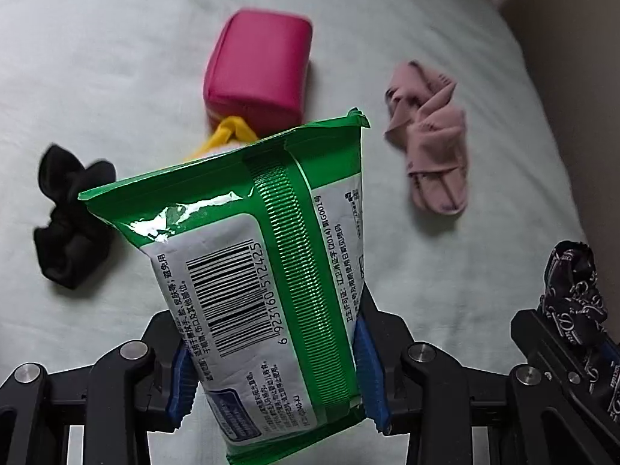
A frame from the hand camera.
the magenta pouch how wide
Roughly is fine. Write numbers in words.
Sixty-five millimetres
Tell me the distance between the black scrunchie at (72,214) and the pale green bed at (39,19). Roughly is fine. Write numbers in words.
Two hundred eleven millimetres
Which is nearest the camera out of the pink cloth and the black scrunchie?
The black scrunchie
